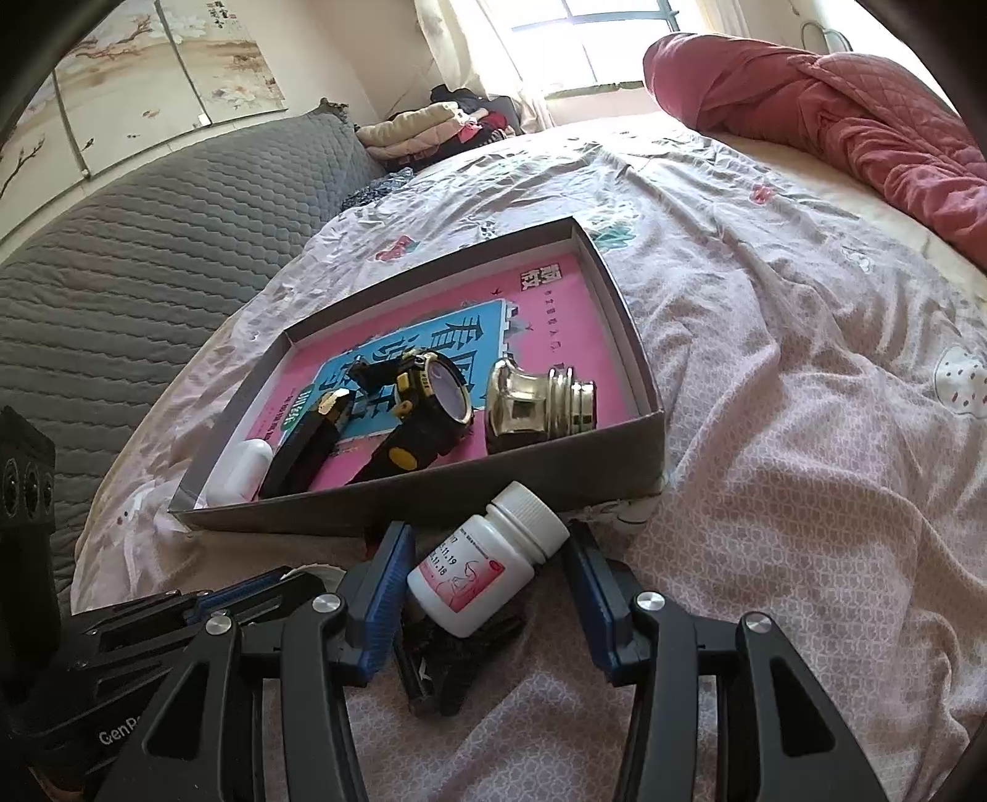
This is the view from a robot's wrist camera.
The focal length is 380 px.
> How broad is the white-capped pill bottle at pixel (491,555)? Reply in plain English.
From the image, the width of the white-capped pill bottle at pixel (491,555) is estimated at 0.025 metres.
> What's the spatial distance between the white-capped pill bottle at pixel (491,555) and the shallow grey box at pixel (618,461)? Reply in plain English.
Between the white-capped pill bottle at pixel (491,555) and the shallow grey box at pixel (618,461), the distance is 0.049 metres.
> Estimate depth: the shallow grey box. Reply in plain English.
From the viewpoint of this photo, the shallow grey box is 0.114 metres away.
